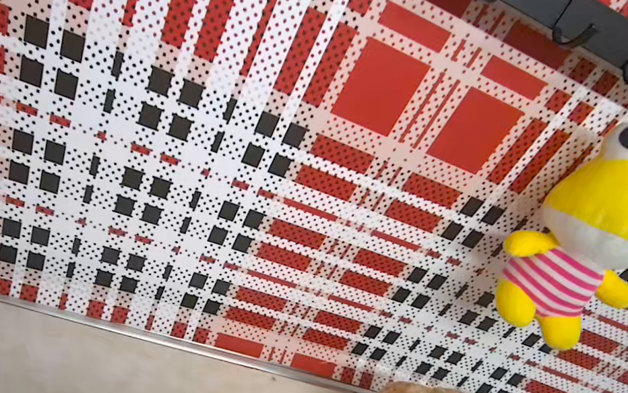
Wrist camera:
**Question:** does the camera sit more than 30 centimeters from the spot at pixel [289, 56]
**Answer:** yes

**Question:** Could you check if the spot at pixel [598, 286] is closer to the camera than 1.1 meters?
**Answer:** yes

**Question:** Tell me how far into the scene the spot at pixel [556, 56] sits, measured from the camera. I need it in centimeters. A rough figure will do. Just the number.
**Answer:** 50

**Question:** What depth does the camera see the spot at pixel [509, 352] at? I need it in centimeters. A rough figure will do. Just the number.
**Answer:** 70

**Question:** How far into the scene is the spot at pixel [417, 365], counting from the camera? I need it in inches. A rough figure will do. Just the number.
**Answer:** 27

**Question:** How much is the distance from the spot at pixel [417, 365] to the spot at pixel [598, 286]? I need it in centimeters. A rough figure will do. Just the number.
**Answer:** 26

